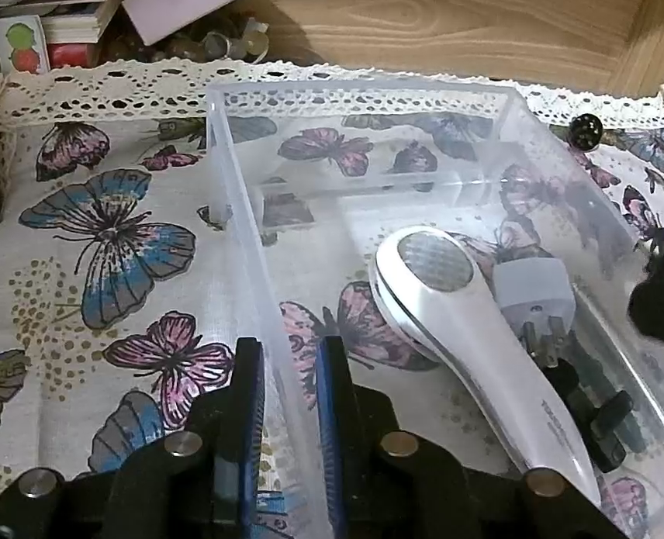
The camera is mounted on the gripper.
- Which is closer: pixel <140, 91>, pixel <301, 129>? Tell me briefly.
- pixel <301, 129>
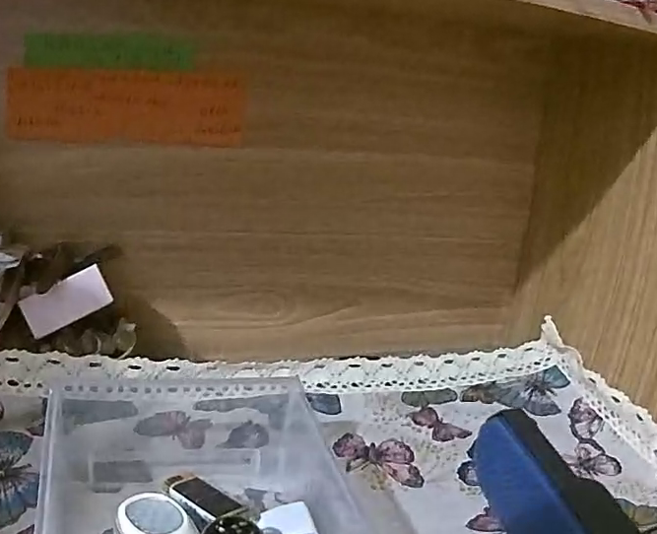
- Which is closer: pixel <229, 447>, pixel <240, 270>? Tell me briefly.
- pixel <229, 447>
